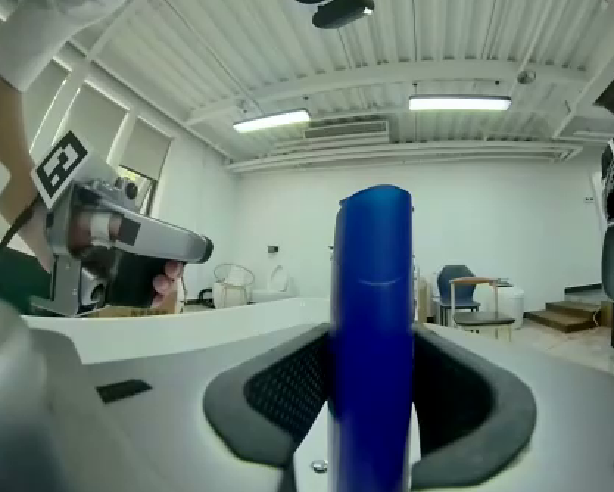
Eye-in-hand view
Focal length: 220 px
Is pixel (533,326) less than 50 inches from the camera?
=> No
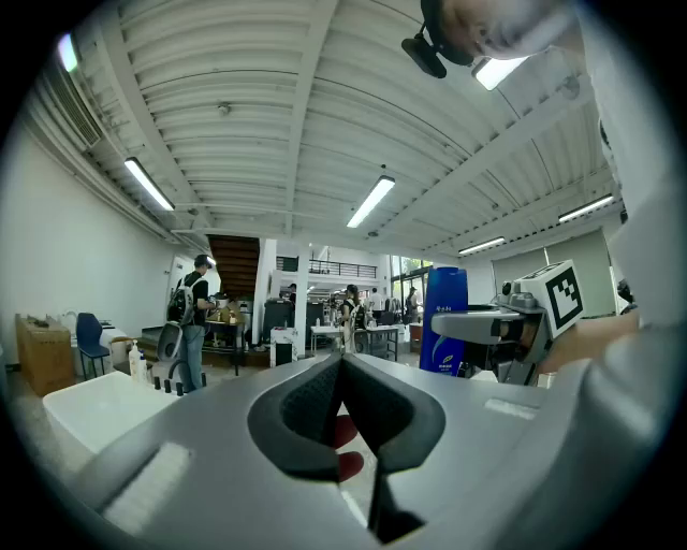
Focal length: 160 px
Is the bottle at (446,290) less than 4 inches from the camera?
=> No
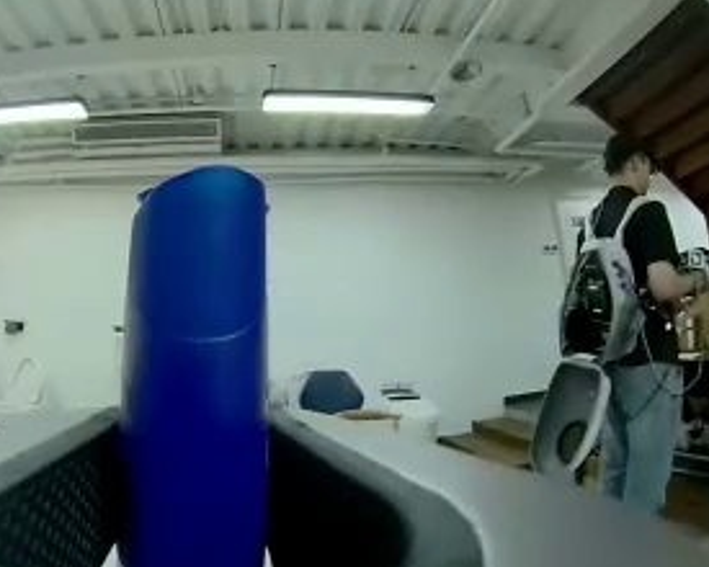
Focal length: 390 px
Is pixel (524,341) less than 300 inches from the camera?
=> Yes
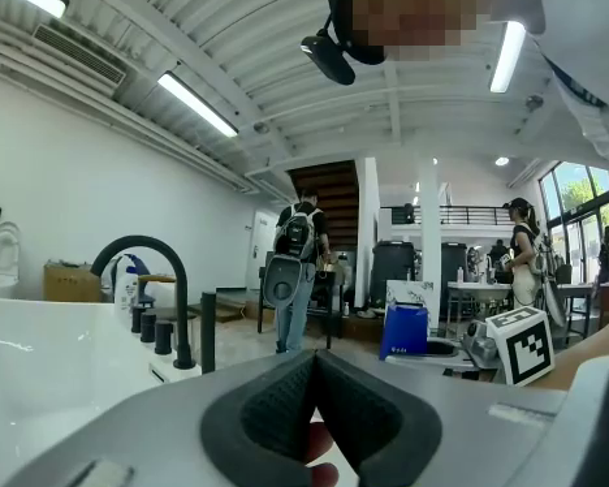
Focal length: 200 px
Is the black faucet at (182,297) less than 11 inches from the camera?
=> No
